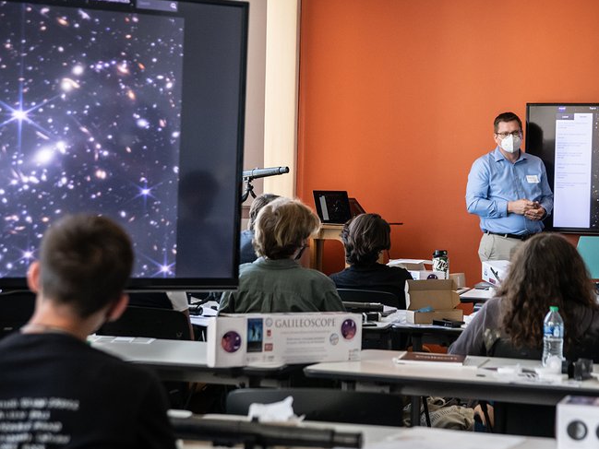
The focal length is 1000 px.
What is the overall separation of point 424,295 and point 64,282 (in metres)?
3.06

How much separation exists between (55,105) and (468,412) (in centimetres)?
279

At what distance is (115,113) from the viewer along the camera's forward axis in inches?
124

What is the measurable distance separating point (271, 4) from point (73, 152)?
5.56 m

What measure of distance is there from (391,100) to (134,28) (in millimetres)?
5859

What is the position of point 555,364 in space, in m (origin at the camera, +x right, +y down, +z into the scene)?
(0.82, 0.45, 3.18)

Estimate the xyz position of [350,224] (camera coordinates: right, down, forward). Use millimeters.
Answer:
(273, 0, 5377)

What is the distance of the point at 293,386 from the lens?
3.68 m

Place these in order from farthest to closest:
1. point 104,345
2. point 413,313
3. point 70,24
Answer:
point 413,313
point 104,345
point 70,24

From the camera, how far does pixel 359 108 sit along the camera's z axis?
8949mm

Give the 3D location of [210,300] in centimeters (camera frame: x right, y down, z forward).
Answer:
(-49, 42, 560)

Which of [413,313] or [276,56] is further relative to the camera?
[276,56]

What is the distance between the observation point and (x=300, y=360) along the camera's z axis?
336cm

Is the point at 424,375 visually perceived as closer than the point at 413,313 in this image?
Yes

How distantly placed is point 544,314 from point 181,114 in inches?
55.4

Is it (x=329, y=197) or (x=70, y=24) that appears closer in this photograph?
(x=70, y=24)

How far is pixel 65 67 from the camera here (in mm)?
3112

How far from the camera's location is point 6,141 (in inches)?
121

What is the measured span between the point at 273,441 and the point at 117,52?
1.55 m

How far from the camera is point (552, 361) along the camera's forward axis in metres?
3.19

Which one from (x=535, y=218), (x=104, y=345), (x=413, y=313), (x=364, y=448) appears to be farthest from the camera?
(x=535, y=218)

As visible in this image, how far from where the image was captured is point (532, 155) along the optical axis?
810 centimetres

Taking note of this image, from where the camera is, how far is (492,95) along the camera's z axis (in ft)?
28.1
